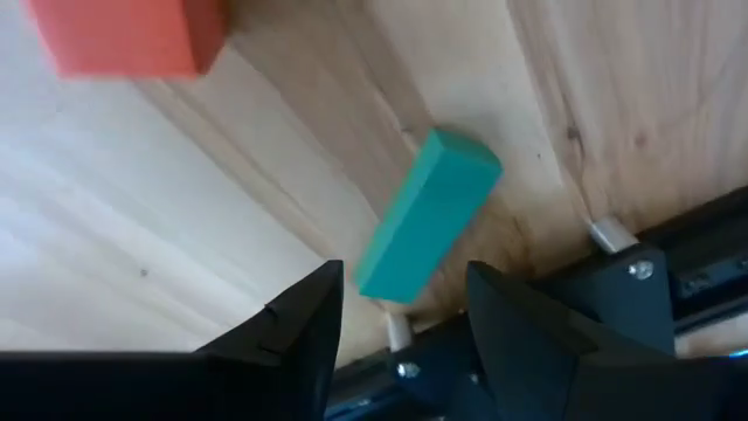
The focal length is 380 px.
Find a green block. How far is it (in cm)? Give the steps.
Position in the image: (426, 215)
Edge pixels: (391, 201), (456, 239)
Size in the image = √((456 − 391)² + (239 − 201)²) = 75 px
Physical size ≈ 2.7 cm
Depth = focal length × physical size ÷ size in the image = 380 × 2.7 ÷ 75 = 13.7 cm
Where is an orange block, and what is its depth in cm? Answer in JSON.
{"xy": [122, 34], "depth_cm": 6.9}
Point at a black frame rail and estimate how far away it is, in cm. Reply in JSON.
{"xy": [655, 291], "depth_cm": 15.9}
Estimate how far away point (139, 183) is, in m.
0.12
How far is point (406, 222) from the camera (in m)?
0.13
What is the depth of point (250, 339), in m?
0.06
